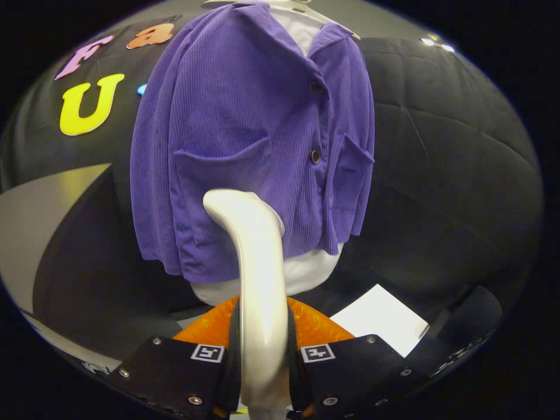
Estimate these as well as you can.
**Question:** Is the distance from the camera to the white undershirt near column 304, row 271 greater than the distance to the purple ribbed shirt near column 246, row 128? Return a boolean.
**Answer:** True

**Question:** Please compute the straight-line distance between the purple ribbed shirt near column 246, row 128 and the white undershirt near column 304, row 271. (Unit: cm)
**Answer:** Roughly 30.5 cm

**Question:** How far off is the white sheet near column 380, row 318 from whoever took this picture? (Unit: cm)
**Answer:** Roughly 54.7 cm

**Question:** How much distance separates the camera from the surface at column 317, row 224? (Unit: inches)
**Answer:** Roughly 12.0 in

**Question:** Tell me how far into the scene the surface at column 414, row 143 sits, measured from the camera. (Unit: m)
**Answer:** Roughly 0.528 m

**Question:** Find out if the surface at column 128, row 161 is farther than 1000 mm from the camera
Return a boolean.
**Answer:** False

